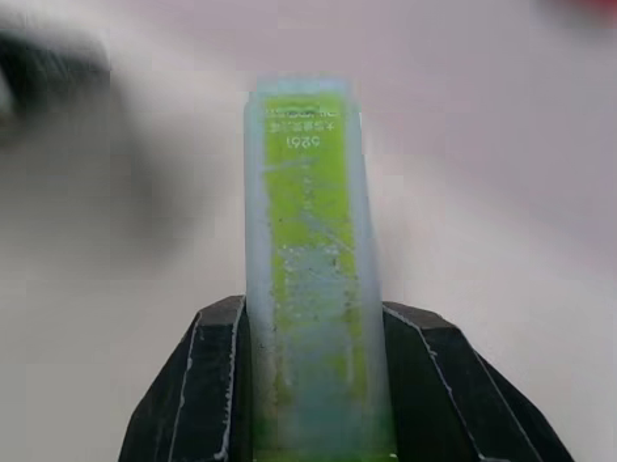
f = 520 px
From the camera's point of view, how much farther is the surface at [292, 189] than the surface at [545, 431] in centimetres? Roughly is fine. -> The extra depth of the surface at [292, 189] over the surface at [545, 431] is 3 centimeters.
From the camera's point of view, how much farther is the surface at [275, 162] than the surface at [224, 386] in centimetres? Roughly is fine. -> The extra depth of the surface at [275, 162] over the surface at [224, 386] is 4 centimeters.
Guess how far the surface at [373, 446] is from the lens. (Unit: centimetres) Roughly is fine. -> The distance from the camera to the surface at [373, 446] comes out to 8 centimeters.
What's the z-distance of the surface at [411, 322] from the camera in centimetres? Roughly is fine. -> The estimated depth of the surface at [411, 322] from the camera is 8 centimeters.
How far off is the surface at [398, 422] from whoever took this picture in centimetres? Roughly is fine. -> The distance from the camera to the surface at [398, 422] comes out to 8 centimeters.
